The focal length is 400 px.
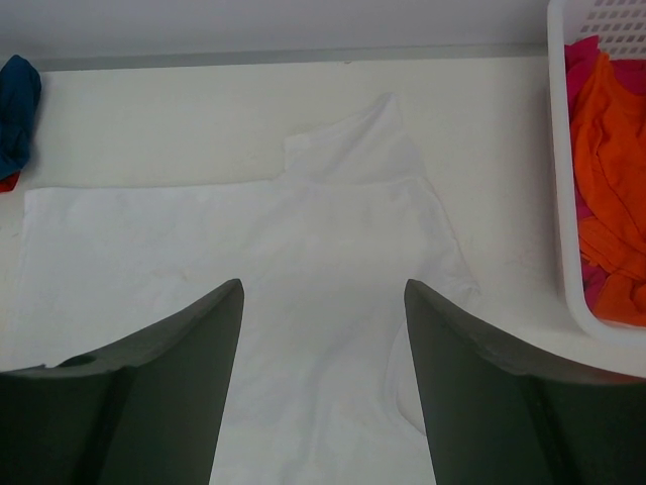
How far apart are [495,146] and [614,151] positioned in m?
0.12

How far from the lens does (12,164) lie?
0.50m

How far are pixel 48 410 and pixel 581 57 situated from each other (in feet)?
1.66

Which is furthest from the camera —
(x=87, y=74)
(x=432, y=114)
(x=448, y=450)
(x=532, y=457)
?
(x=87, y=74)

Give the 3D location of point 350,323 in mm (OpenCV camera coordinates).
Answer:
(29, 84, 436)

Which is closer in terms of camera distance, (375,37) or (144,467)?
(144,467)

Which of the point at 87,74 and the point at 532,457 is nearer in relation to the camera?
the point at 532,457

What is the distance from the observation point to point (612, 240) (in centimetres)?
38.5

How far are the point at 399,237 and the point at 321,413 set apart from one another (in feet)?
0.69

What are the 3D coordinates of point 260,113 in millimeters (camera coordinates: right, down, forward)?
(-84, -177, 518)

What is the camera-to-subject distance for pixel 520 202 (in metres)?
0.44

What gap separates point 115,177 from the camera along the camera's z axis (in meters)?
0.53

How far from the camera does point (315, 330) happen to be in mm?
439

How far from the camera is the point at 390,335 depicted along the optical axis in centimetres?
42.7

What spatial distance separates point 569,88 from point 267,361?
430mm

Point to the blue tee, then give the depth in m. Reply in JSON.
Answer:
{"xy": [15, 111], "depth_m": 0.532}

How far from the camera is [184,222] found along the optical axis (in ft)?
1.63

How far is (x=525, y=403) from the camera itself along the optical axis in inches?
2.39
